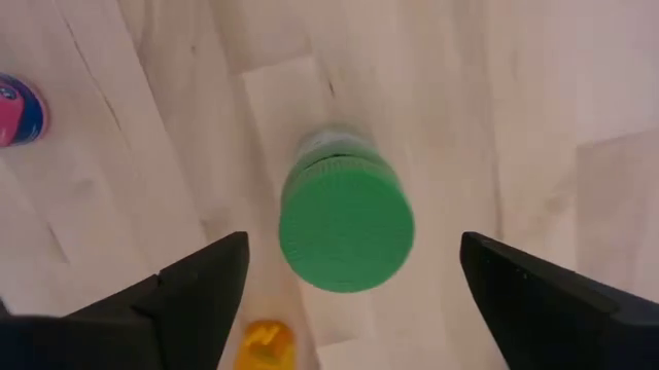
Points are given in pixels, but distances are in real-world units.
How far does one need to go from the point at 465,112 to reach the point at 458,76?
0.02 metres

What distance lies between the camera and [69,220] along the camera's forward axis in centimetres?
20.4

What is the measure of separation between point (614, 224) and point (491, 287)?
0.18 metres

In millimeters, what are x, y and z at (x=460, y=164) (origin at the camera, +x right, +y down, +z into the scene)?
(79, -14, 196)

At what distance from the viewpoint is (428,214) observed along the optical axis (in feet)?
0.67

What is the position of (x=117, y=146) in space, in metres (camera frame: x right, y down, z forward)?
(-0.121, -0.024, 0.192)

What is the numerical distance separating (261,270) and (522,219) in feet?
0.55

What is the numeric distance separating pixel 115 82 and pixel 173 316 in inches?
6.60

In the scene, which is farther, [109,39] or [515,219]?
[515,219]

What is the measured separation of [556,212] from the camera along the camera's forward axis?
0.675 feet

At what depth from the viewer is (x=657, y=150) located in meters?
0.20

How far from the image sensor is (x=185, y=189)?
199 millimetres

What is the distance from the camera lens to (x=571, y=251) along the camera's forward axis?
0.21m

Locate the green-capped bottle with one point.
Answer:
(347,220)

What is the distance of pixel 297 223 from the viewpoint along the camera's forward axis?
0.332 feet

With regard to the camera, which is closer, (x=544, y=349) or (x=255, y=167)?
(x=544, y=349)

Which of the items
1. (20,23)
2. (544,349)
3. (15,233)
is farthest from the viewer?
(15,233)

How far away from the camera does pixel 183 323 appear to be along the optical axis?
6.8cm
